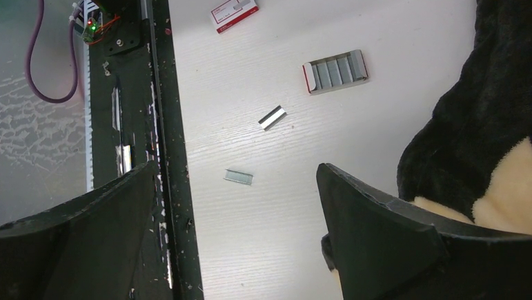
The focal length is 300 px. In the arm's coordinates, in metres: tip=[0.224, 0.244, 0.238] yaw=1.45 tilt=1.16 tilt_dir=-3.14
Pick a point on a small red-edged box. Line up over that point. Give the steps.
Small red-edged box: at (238, 7)
Where the gripper would land: (287, 194)
Error right in the image ~ -0.058 m
Error up in the image ~ 0.264 m
Image right, in the arm's axes = (cos(yaw), sin(yaw)) = (cos(1.45), sin(1.45)) = (0.121, 0.993)
Image up, in the arm's axes = (-sin(yaw), cos(yaw)) = (-0.993, 0.121)
Move = error right * image right + error up * image up = -0.058 * (0.121, 0.993) + 0.264 * (-0.993, 0.121) = (-0.269, -0.026) m
Goal = tip + move = (0.224, 0.244) + (-0.269, -0.026) = (-0.045, 0.218) m
Length of the move = sqrt((-0.269)**2 + (-0.026)**2) = 0.270 m
Already lined up (within 0.02 m)? 0.270 >= 0.02, so no
